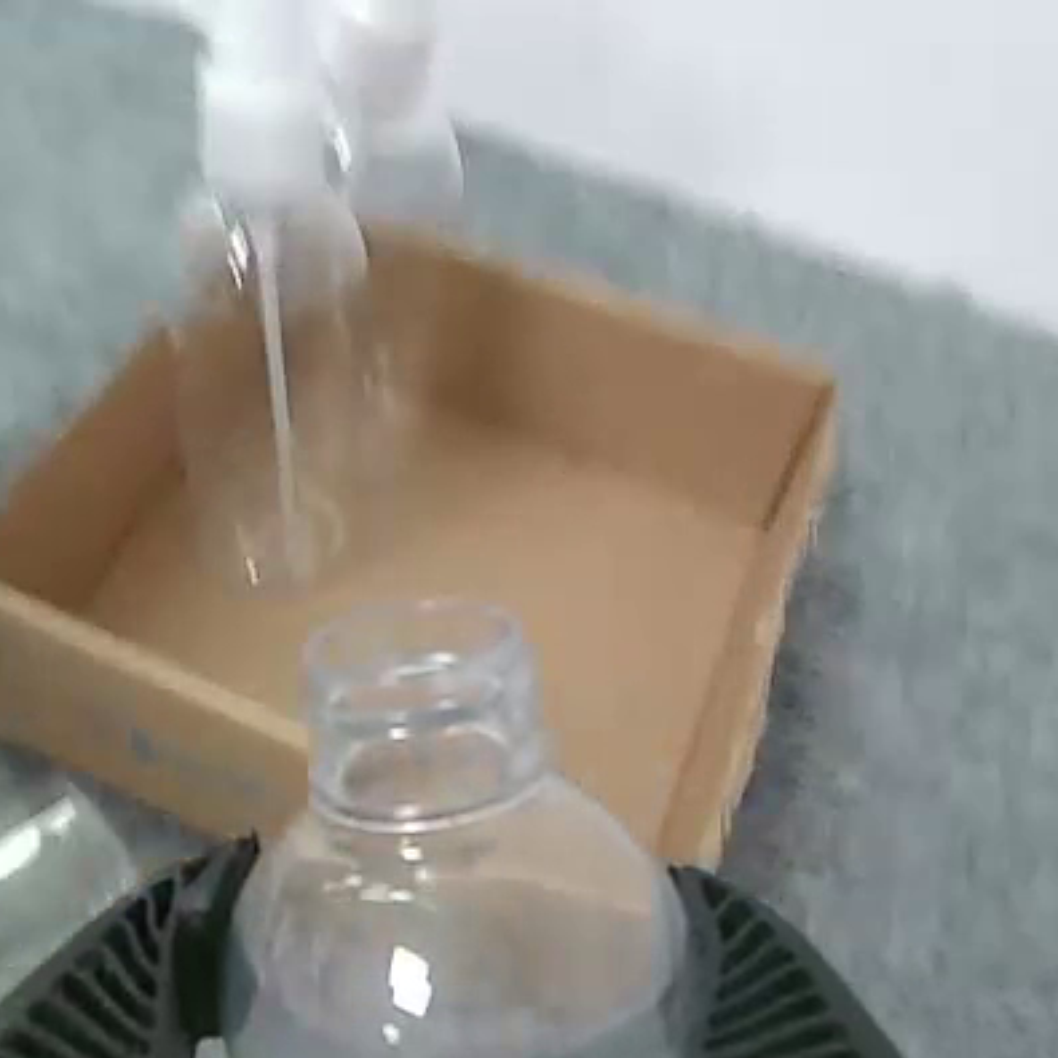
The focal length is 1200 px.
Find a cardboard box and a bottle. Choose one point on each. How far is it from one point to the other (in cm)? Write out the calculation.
Cardboard box: at (622, 462), depth ≈ 34.5 cm
Bottle: at (451, 992), depth ≈ 10.4 cm
Difference in the image plane ≈ 9.9 cm
Depth difference = 34.5 − 10.4 = 24.1 cm
Total distance = √(difference in the image plane² + depth difference²) = √(9.9² + 24.1²) = 26.1 cm
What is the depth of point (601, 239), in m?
0.42
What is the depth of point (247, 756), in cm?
23.4
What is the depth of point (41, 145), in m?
0.42
